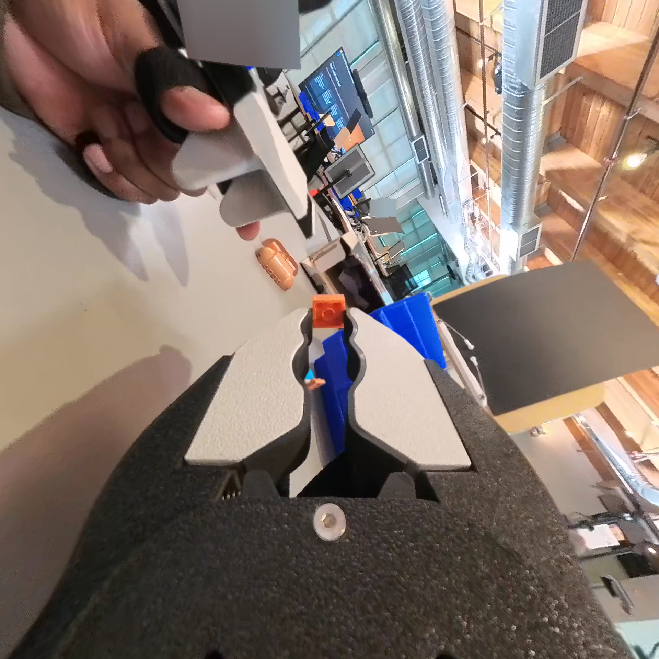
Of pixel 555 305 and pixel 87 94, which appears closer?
pixel 87 94

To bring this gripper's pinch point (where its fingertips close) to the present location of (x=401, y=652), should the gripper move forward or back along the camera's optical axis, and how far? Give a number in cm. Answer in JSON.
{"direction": "back", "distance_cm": 10.7}

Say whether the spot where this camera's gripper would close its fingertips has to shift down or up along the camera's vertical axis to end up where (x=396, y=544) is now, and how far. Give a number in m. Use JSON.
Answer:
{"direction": "down", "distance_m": 0.045}

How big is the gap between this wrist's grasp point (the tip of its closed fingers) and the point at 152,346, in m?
0.107

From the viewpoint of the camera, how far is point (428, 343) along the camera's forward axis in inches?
15.49

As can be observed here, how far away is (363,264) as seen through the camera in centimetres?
56.1

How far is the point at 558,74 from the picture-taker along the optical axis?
9.139ft

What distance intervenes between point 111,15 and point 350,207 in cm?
325.7

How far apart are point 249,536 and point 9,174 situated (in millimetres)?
207

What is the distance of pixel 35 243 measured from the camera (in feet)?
0.440

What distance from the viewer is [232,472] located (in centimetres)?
6.2

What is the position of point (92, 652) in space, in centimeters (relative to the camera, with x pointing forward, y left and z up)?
(3.6, 3.1, -4.3)

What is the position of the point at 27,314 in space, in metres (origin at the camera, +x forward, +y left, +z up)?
(0.119, 0.129, 0.006)

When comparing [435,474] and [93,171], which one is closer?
[435,474]

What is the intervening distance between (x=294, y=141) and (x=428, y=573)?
5.384m

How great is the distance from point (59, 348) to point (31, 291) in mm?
29

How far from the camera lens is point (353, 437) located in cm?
7.2

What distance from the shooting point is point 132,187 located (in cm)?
17.8

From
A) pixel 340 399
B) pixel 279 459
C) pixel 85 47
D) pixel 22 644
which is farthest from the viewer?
pixel 340 399

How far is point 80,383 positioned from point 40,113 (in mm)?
159

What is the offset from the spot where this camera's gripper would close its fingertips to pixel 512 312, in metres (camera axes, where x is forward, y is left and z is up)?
(0.497, -0.426, 0.032)

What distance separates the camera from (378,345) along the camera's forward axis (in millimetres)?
102

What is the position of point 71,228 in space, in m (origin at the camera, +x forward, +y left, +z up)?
(0.154, 0.143, 0.056)

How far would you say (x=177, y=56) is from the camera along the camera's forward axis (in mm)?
129

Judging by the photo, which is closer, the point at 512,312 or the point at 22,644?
the point at 22,644

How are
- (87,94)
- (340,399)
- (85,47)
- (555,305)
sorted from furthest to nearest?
(555,305) → (340,399) → (87,94) → (85,47)

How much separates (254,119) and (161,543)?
0.158 m
